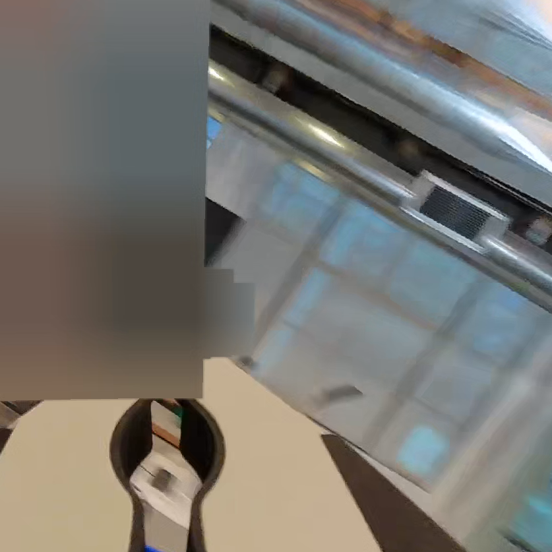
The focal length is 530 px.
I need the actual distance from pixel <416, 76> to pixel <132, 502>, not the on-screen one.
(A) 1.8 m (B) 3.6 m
B
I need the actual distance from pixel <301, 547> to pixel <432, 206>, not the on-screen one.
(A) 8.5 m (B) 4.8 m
B
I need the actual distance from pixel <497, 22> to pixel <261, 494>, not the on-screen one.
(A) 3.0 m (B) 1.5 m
A
